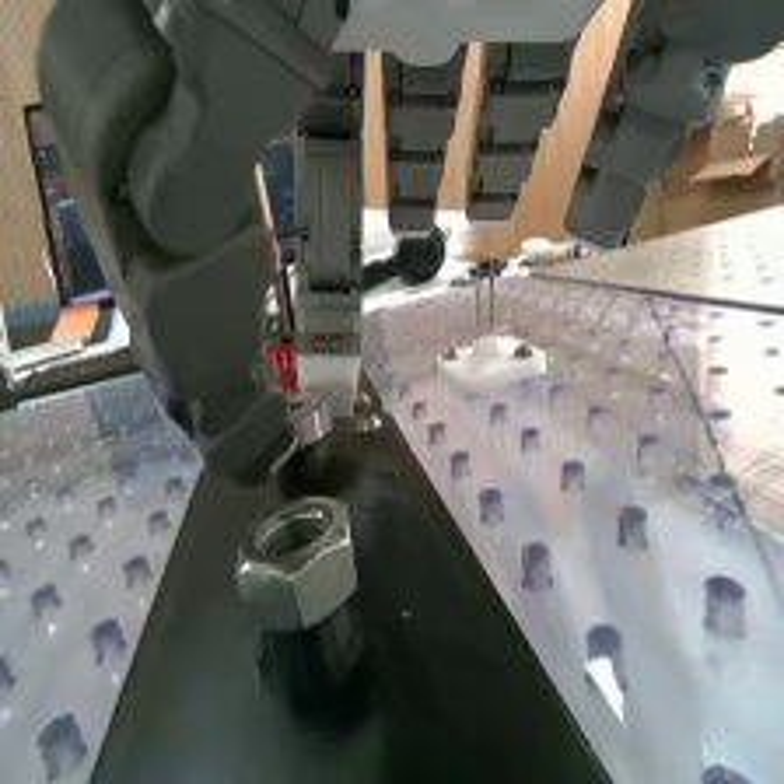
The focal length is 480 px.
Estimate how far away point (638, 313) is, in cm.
25.5
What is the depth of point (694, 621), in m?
0.08
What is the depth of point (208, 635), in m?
0.09
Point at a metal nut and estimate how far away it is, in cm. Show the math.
Position in the image: (295, 565)
Endpoints: (287, 504), (304, 629)
Span in pixels = √((304 - 287)² + (629 - 504)²) = 126 px
Actual span ≈ 2.0 cm
Distance = focal length × actual span / span in pixels = 480 × 2.0 / 126 = 7.6 cm
